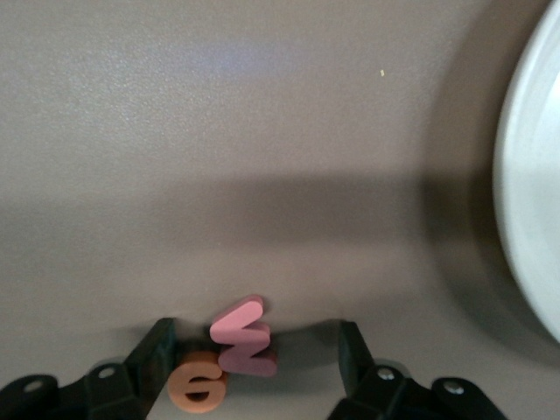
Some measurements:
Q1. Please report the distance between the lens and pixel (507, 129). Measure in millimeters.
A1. 112

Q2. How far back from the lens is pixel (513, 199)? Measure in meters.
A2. 0.118

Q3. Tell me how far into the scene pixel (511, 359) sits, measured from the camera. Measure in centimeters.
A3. 15.5

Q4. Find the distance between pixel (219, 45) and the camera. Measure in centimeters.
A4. 12.9

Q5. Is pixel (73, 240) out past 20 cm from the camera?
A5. no

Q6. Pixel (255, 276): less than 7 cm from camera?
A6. no

